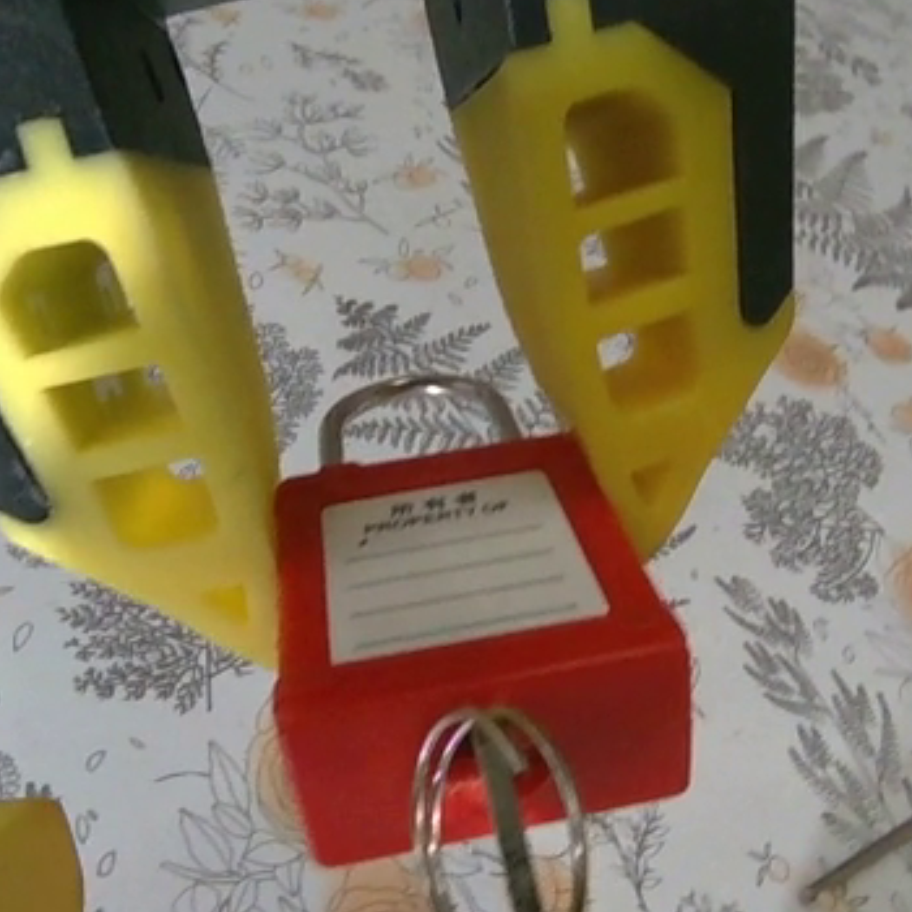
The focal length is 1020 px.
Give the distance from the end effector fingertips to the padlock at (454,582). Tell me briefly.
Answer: The straight-line distance between the gripper tips and the padlock at (454,582) is 1.0 in.
